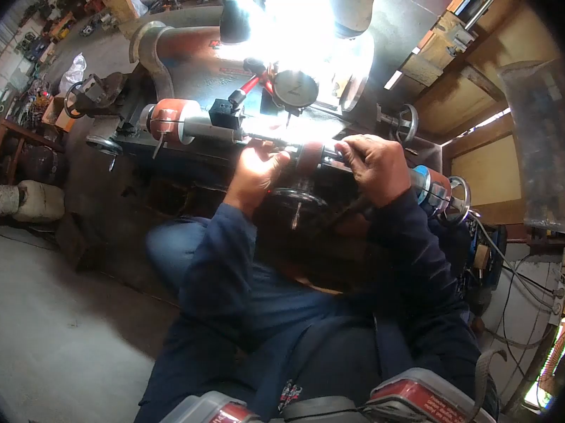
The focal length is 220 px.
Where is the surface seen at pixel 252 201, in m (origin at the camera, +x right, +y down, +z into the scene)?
(-0.050, -0.016, 0.356)

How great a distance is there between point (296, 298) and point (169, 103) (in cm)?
47.2

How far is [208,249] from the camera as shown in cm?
32.7

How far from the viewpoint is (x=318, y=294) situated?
477mm

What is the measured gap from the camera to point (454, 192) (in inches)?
13.44

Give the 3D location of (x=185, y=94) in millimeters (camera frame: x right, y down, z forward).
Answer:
(-239, -297, 448)

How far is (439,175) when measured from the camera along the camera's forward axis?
0.320 metres

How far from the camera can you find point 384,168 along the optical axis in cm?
24.7

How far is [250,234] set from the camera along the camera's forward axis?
0.370m

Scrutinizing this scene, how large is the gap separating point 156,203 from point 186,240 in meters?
0.600

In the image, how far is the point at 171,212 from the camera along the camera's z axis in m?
0.828

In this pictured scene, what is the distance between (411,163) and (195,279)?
1257mm

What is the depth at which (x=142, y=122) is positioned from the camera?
31.0 centimetres

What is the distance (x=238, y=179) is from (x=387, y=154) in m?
0.225

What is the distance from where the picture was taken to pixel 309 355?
264 mm

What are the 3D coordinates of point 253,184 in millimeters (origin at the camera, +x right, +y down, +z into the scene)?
(-45, -42, 333)

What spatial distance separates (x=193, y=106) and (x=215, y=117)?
0.081m
